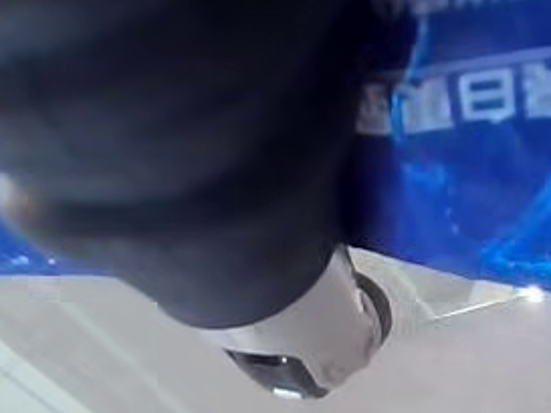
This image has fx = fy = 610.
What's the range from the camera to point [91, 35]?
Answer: 5.7 centimeters
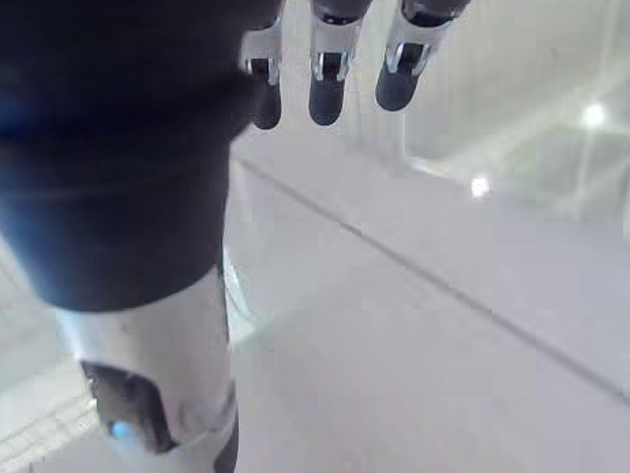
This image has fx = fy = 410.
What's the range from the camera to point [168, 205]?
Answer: 6.3 centimeters
